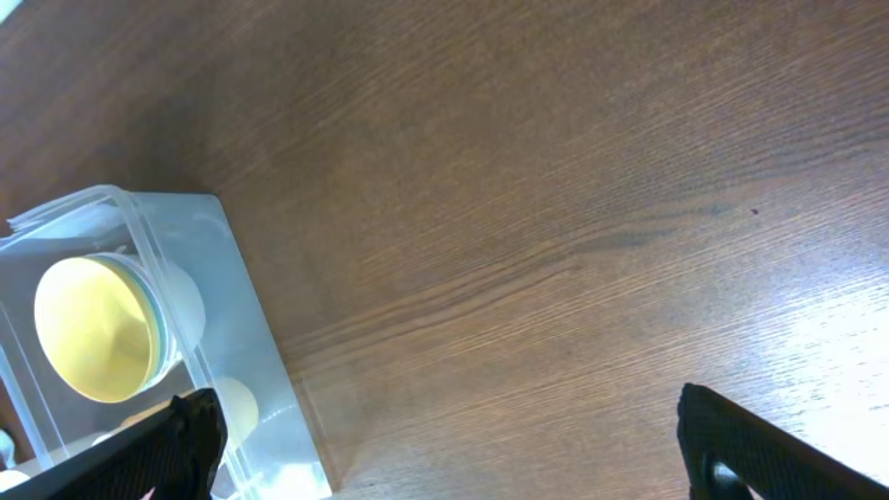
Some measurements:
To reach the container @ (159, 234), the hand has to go left.
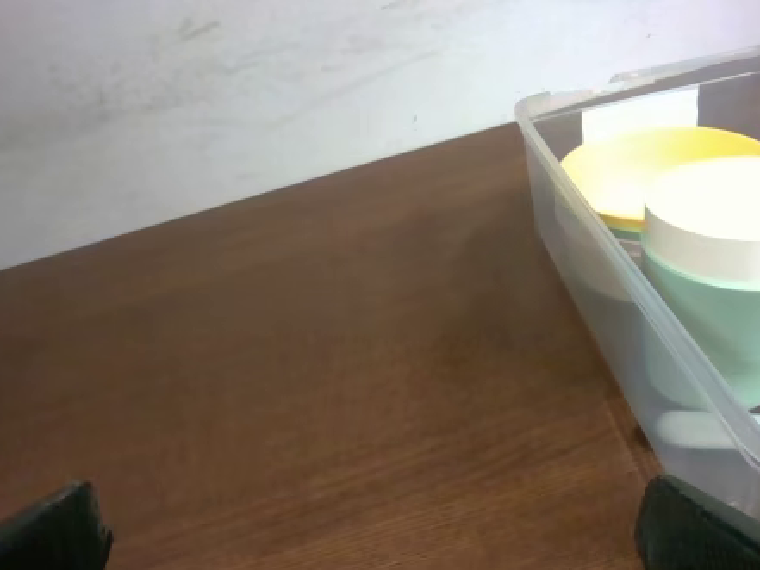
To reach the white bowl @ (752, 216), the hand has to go right.
